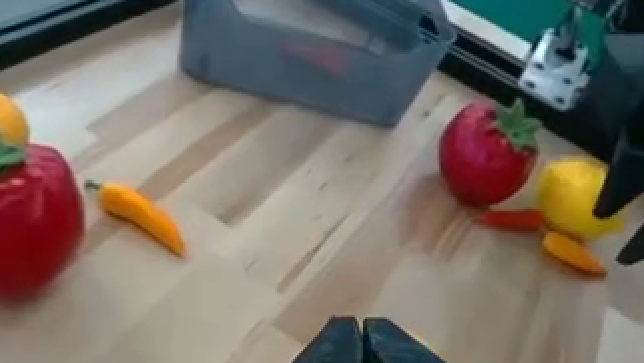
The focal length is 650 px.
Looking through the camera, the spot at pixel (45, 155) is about 282 millimetres away.
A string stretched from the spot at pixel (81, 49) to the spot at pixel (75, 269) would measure 206 millimetres.
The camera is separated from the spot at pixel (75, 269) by 313 millimetres.
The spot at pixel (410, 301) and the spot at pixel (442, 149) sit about 136 millimetres from each other.
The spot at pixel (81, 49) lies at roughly 461 millimetres from the camera.
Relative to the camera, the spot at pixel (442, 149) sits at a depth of 468 millimetres.
